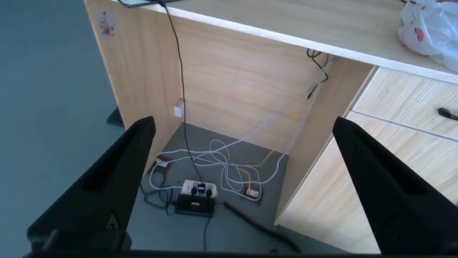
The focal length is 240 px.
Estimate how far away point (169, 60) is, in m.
1.149
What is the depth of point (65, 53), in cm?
196.7
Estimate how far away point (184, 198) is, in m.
1.215
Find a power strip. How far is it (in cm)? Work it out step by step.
Position in the image: (189, 188)
Opposite edges: (182, 186), (216, 191)
Apparent span = √((216 − 182)² + (191 − 186)²) = 34 px
Real span ≈ 18.1 cm
Distance = focal length × real span ÷ apparent span = 240 × 18.1 ÷ 34 = 127.8 cm
